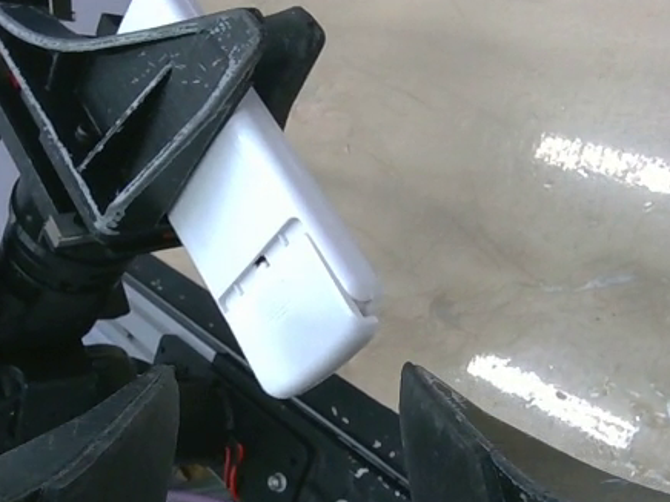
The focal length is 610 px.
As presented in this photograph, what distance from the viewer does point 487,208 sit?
34.9cm

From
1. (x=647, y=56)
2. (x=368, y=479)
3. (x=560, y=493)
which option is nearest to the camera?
(x=560, y=493)

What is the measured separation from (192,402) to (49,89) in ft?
0.888

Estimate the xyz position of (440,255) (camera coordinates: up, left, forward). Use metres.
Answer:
(-0.003, -0.062, 0.364)

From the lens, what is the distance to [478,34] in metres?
0.368

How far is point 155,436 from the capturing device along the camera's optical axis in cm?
11.9

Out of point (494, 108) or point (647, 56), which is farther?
point (494, 108)

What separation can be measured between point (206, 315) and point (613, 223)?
32.7 cm

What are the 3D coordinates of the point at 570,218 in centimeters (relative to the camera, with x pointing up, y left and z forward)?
(1.6, -11.9, 31.7)

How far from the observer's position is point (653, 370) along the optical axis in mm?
281

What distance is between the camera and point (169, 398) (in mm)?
134

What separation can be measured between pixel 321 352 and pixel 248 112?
74 millimetres

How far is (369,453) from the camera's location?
1.281 feet

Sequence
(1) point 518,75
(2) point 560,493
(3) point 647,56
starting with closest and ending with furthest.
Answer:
(2) point 560,493 → (3) point 647,56 → (1) point 518,75

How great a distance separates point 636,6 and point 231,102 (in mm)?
235

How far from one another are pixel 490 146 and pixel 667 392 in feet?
0.515

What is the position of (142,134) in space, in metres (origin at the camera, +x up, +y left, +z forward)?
(0.037, 0.062, 0.194)

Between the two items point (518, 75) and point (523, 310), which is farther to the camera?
point (518, 75)

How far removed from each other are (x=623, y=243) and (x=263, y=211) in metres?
0.199

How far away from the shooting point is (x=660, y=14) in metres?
0.305

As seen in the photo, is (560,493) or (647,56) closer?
(560,493)

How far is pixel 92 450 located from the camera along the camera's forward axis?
0.280 ft

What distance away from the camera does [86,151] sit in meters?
0.203
